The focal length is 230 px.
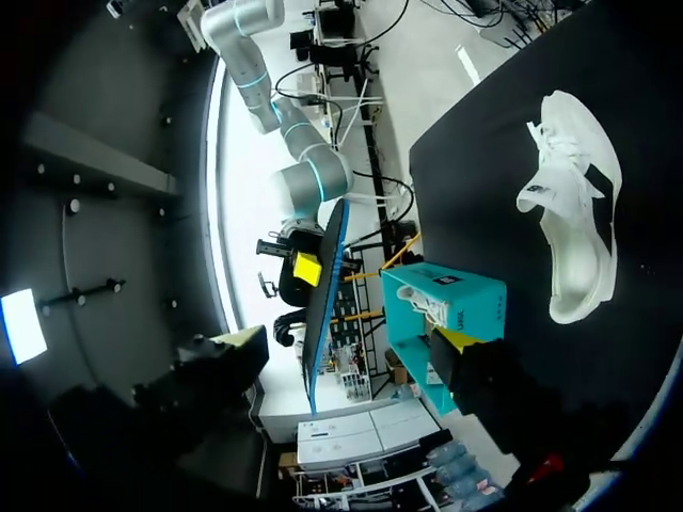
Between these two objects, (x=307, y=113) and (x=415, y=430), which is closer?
(x=415, y=430)

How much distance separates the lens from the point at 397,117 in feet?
7.42

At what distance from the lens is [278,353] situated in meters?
3.34

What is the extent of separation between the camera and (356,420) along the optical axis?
253.7 cm

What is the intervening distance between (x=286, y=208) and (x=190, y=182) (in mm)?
3266

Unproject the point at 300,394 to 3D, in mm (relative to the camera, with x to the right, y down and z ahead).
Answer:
(-806, 2497, 3285)

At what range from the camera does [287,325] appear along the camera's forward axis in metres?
2.52

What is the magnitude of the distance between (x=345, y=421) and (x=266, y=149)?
13.728 feet

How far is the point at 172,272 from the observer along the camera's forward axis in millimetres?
2654

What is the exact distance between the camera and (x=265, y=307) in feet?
10.37

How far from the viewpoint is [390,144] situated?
266.6 centimetres

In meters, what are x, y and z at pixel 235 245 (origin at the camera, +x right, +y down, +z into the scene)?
(-1.645, -0.074, 3.040)

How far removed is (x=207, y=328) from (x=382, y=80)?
4376 millimetres

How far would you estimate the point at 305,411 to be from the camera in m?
2.82

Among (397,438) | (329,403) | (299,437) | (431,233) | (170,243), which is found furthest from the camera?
(329,403)

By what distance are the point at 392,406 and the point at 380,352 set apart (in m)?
0.94

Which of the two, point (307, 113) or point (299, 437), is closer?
point (299, 437)

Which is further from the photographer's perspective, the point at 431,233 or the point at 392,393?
the point at 392,393

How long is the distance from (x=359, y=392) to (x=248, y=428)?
2.11 m

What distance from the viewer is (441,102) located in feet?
4.68

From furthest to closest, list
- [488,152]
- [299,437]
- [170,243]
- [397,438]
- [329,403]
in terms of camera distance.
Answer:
[329,403]
[170,243]
[299,437]
[397,438]
[488,152]

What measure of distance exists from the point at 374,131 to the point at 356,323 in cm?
284.4

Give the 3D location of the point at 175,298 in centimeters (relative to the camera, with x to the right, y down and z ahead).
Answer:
(-259.9, 71.9, 263.3)
